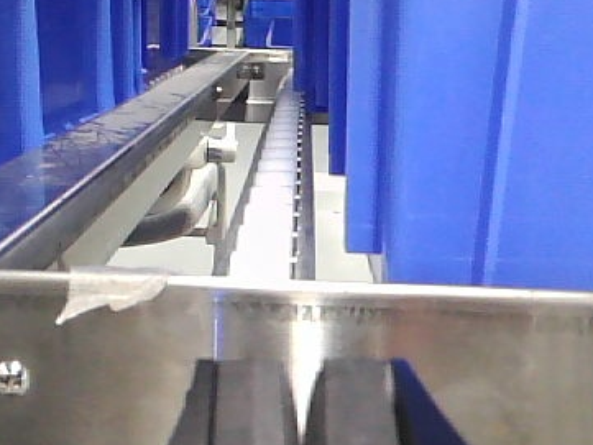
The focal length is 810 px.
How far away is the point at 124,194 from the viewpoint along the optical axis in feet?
1.232

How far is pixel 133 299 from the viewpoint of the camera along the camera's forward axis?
199 millimetres

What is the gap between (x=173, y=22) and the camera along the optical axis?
0.916 m

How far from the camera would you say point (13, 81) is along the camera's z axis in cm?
36.4

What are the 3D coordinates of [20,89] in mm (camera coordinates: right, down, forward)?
(-126, -61, 371)

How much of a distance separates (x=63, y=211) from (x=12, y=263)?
5.7cm

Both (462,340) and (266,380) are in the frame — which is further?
(462,340)

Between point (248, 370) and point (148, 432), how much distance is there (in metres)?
0.116

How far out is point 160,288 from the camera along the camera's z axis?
0.650 feet

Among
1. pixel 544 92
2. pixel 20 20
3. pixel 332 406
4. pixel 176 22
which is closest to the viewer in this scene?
pixel 332 406

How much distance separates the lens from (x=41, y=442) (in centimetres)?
20.9

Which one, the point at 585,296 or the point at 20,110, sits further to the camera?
the point at 20,110

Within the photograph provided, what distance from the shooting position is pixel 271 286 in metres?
0.210

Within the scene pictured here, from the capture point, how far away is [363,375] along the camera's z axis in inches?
4.09

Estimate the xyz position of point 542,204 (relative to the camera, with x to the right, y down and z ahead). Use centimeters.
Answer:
(6.4, -0.5, 21.1)

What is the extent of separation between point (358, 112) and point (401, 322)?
0.062m

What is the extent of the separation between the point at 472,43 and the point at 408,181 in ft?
0.127

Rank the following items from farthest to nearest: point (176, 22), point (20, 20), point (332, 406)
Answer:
point (176, 22) > point (20, 20) > point (332, 406)

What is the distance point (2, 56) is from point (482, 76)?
0.226 metres

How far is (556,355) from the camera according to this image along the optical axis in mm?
221

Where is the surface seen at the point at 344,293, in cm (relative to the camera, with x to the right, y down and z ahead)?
(1.3, 1.9, 22.1)

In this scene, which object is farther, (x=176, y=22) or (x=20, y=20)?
(x=176, y=22)

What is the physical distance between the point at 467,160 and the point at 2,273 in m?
0.117
